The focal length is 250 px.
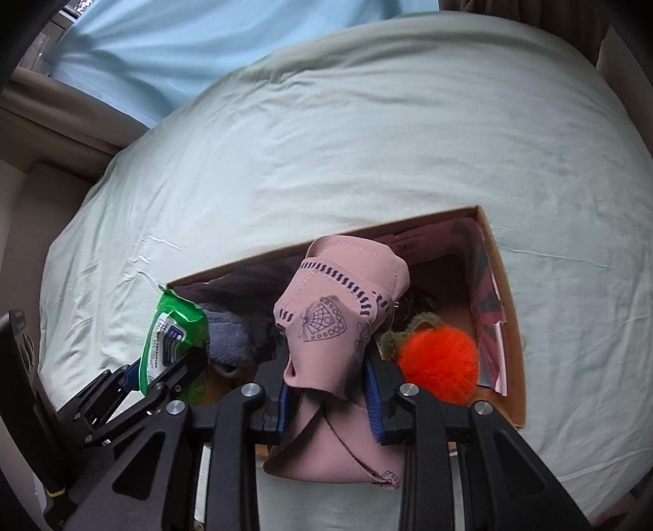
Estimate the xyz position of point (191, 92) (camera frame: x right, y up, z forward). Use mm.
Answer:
(-481, 658, 640)

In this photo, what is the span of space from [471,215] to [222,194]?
34.5cm

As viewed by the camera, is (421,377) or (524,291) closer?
(421,377)

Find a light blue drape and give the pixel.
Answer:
(183, 44)

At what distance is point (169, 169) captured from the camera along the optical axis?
0.455 m

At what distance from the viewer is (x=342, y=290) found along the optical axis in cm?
11.5

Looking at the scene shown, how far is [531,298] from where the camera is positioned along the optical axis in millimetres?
185

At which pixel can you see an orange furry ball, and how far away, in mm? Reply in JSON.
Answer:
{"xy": [439, 360], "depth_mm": 159}

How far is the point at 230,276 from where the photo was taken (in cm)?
21.9

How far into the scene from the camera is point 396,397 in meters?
0.073

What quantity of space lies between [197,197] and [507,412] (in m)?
0.490

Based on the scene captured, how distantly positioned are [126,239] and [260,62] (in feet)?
1.693

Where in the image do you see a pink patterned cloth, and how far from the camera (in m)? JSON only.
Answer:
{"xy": [335, 310], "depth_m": 0.097}

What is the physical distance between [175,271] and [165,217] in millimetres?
133

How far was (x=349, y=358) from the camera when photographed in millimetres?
89

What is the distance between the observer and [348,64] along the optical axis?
326 millimetres

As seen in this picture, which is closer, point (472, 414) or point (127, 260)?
point (472, 414)

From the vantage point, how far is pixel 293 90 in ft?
1.165

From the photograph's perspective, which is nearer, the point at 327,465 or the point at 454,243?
the point at 327,465

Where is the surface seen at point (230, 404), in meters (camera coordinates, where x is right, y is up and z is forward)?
(-0.030, -0.041, 0.068)
